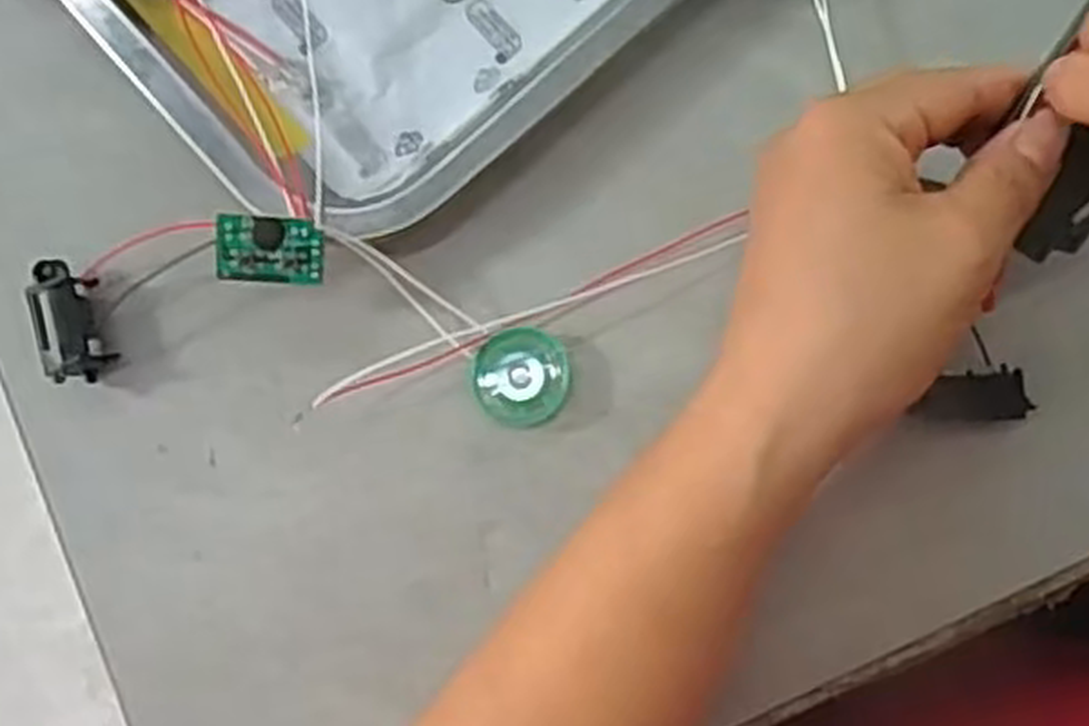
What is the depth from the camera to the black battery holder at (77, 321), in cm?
33.8
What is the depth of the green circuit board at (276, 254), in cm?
32.1
